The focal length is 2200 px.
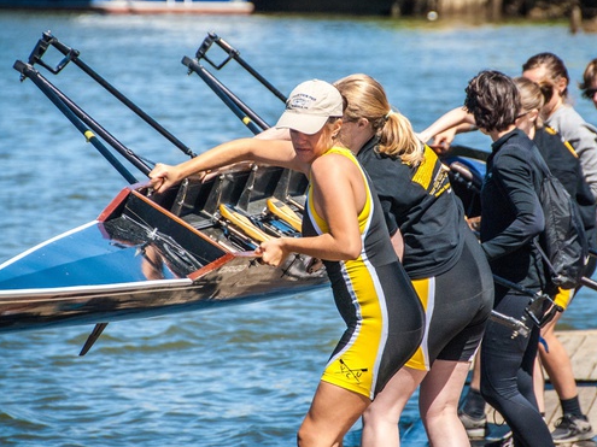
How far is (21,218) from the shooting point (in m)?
27.8

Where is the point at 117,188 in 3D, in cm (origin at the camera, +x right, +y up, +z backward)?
(-262, 51, -3186)

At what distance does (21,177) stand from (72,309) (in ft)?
75.8

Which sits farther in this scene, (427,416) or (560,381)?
(560,381)

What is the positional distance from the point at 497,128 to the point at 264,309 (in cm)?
1162

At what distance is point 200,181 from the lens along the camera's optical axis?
40.0 feet

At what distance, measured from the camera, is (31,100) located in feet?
159

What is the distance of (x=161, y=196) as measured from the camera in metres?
11.8

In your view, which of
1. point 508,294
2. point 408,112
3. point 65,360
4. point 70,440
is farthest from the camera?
point 408,112

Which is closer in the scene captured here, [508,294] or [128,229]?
[508,294]

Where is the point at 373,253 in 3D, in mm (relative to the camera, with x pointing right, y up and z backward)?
(258, -104, -7586)

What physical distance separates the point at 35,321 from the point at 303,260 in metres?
2.20

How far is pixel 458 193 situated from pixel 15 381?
549 centimetres

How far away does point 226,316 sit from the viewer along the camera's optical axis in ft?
65.5

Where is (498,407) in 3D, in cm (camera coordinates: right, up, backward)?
(82, -75, -898)

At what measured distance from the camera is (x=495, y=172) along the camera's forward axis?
8.88m

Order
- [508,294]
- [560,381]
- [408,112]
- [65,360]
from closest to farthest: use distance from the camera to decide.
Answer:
1. [508,294]
2. [560,381]
3. [65,360]
4. [408,112]

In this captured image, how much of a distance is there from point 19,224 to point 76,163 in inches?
308

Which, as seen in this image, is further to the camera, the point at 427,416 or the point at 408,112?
the point at 408,112

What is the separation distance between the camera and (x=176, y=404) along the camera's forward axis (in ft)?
49.4

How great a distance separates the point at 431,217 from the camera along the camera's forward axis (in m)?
8.21

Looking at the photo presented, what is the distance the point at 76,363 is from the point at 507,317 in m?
9.02

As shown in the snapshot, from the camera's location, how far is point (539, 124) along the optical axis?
33.4 ft
